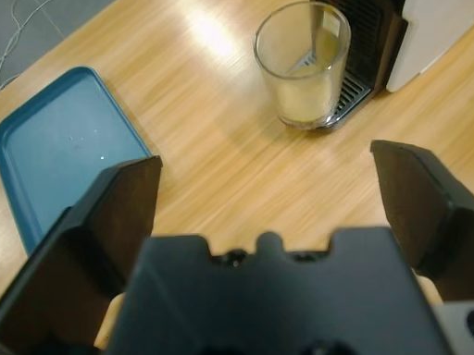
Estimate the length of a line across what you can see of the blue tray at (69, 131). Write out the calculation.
True span ≈ 16.9 cm
Edge pixels: (6, 194), (117, 105)
Apparent span = √((117 − 6)² + (194 − 105)²) = 142 px
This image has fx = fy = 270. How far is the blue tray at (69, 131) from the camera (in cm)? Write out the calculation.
Distance = focal length × true span ÷ apparent span = 270 × 16.9 ÷ 142 = 32.1 cm
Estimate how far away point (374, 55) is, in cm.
23.3
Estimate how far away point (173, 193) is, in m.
0.298
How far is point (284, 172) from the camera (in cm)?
28.4
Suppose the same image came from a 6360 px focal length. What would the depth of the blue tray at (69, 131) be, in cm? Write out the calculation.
Distance = focal length × true span ÷ apparent span = 6360 × 16.9 ÷ 142 = 756.9 cm
